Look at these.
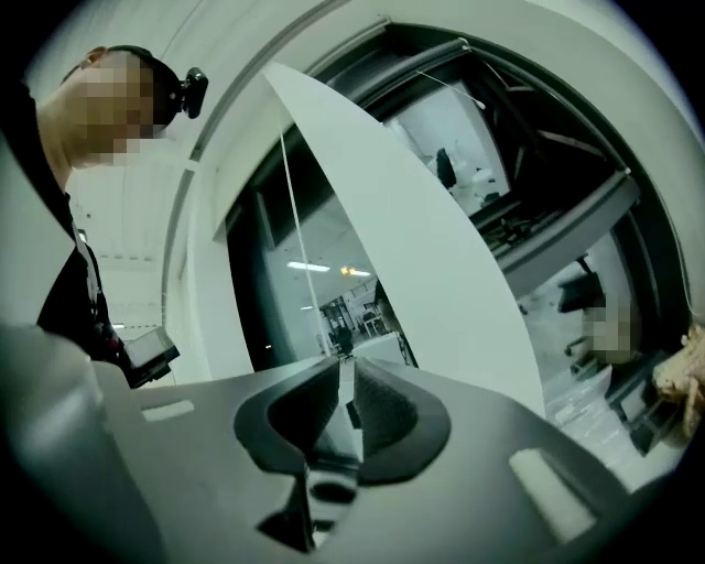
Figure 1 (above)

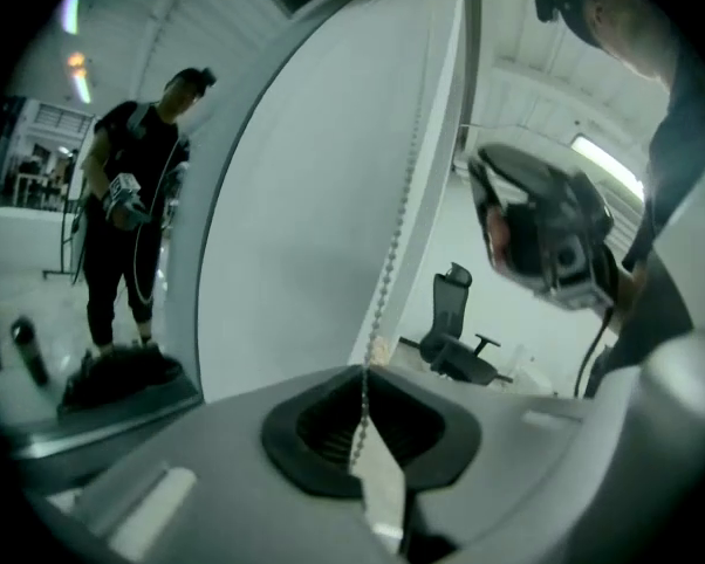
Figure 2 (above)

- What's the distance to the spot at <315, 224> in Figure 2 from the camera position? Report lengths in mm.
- roughly 187 mm
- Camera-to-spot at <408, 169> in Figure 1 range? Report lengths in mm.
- roughly 130 mm
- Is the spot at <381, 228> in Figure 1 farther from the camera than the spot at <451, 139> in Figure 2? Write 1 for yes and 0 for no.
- 0
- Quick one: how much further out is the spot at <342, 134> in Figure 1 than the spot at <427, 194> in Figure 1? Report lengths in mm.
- roughly 48 mm
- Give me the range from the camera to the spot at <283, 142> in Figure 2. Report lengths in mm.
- roughly 205 mm
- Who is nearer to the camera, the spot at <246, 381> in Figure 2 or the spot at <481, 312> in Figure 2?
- the spot at <246, 381> in Figure 2
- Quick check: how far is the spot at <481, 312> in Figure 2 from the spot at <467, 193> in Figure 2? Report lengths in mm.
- roughly 1611 mm
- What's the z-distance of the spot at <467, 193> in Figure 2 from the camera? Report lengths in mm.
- roughly 1953 mm
